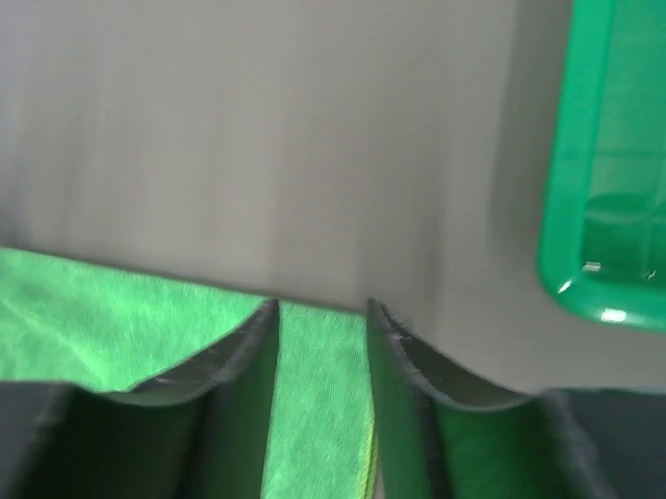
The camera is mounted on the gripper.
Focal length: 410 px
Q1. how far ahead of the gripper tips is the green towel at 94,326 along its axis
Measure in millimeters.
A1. Something like 51 mm.

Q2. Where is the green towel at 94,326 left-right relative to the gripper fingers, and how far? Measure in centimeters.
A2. About 15.0 cm to the left, I think.

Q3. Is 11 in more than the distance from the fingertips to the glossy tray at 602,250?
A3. yes

